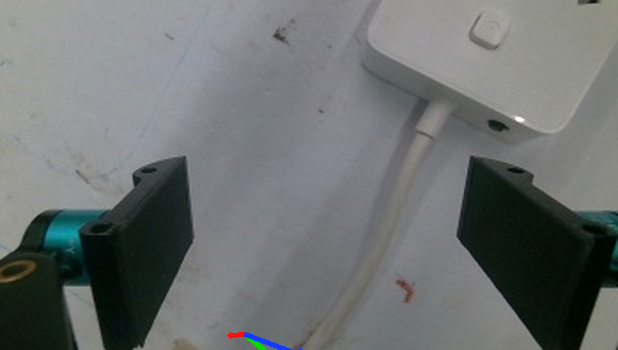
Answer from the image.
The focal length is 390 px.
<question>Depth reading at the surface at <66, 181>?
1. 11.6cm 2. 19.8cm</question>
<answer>2</answer>
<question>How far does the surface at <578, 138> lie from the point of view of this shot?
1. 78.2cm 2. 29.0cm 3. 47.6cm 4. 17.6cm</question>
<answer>4</answer>
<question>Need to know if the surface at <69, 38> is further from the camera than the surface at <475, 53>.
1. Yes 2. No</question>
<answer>1</answer>
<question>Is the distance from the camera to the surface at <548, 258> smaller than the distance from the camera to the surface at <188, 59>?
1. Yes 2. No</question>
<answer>1</answer>
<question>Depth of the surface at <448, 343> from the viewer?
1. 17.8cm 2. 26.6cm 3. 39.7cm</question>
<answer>1</answer>
